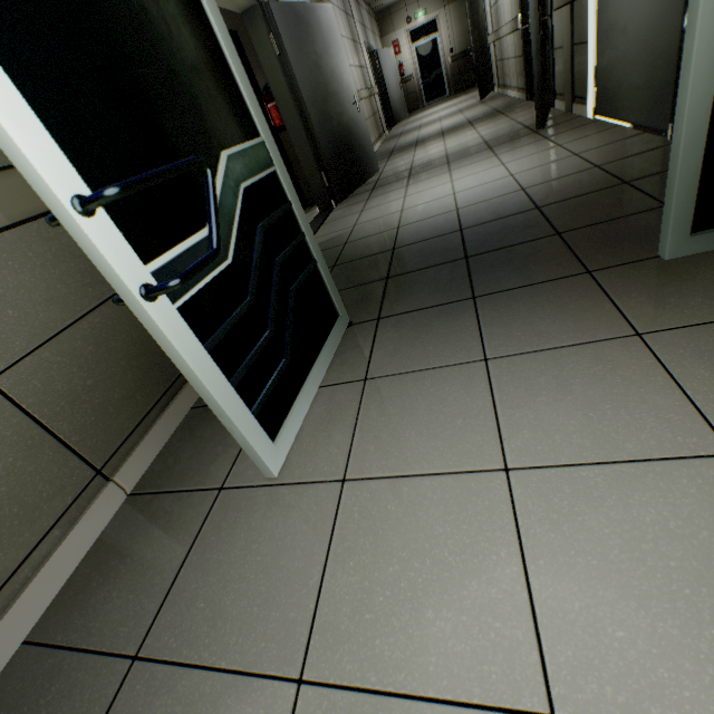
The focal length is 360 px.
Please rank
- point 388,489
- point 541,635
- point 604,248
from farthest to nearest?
point 604,248 → point 388,489 → point 541,635

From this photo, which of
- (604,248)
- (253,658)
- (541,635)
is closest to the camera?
(541,635)

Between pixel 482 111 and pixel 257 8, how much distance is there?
535 centimetres

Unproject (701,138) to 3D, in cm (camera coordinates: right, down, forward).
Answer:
(119, -75, 123)

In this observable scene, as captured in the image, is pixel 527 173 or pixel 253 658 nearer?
pixel 253 658

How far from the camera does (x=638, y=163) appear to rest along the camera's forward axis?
2389mm

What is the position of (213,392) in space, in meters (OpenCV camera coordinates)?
(-0.42, 0.10, 1.05)

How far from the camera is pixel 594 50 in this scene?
11.2ft

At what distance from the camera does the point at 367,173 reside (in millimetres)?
5301

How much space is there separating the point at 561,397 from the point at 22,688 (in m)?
1.77

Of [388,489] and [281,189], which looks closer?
[388,489]

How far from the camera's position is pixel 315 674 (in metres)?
0.78

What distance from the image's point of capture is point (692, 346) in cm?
111

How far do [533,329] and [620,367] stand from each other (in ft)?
1.15

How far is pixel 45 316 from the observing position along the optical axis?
4.40ft

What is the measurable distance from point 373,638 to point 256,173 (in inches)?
60.0

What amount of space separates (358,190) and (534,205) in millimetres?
3249

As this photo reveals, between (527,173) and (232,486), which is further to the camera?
(527,173)

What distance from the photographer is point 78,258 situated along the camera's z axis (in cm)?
150

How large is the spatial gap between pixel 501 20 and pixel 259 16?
6.26 meters

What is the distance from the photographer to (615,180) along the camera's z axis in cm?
231

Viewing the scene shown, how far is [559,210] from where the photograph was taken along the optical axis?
2238 mm

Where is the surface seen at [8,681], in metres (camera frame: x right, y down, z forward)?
(-1.00, 0.93, 1.02)
